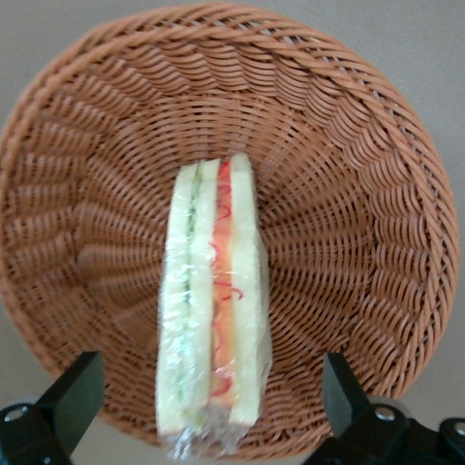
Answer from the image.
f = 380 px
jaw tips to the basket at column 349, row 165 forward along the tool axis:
9.4 centimeters.
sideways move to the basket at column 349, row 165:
8.1 centimeters right.
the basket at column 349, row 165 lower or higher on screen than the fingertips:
Higher.
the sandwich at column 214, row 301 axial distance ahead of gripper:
3.0 centimeters.
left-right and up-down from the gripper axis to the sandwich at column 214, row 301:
0.3 centimeters left / 1.5 centimeters up.
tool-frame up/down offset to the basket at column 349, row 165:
8.5 centimeters up.
